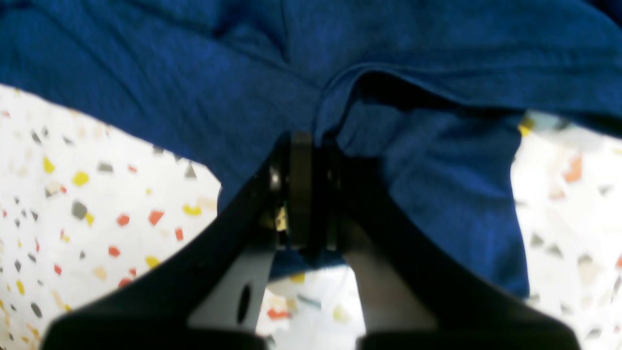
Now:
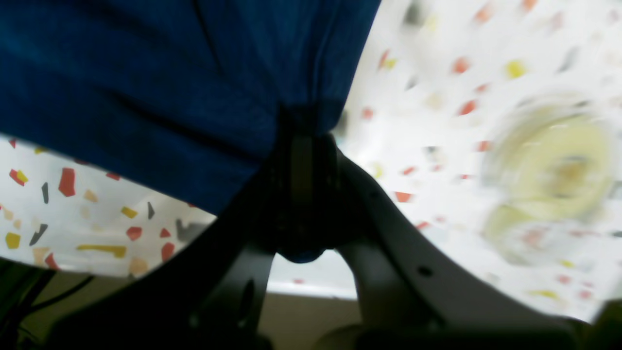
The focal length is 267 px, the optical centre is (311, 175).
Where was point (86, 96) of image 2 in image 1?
out of view
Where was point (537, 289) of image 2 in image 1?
out of view
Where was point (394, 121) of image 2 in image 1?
out of view
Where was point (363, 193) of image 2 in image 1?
on the gripper
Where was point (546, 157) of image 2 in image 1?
out of view
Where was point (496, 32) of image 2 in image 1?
out of view
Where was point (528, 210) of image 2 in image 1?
out of view
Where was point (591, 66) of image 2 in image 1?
out of view
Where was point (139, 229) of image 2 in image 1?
out of view
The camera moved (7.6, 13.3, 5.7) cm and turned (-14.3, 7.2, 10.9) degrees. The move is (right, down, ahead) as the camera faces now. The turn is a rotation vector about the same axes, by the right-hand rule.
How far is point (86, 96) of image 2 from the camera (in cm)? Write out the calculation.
In image 1: out of view, so can't triangulate
Depth ~ 13.4 cm
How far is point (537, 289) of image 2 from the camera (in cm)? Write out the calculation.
In image 1: out of view, so can't triangulate
Depth ~ 19.9 cm
